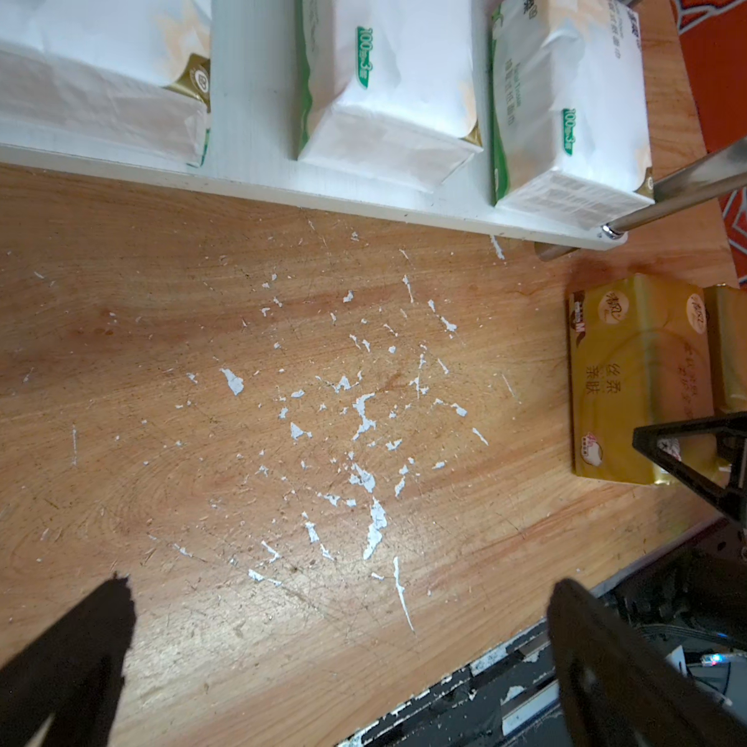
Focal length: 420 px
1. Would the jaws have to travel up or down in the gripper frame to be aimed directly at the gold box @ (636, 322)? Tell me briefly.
Move the gripper down.
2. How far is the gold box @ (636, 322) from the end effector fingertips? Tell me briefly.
I estimate 34.7 cm.
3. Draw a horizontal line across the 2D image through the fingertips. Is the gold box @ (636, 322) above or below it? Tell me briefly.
In the 2D image, the gold box @ (636, 322) is above the fingertips.
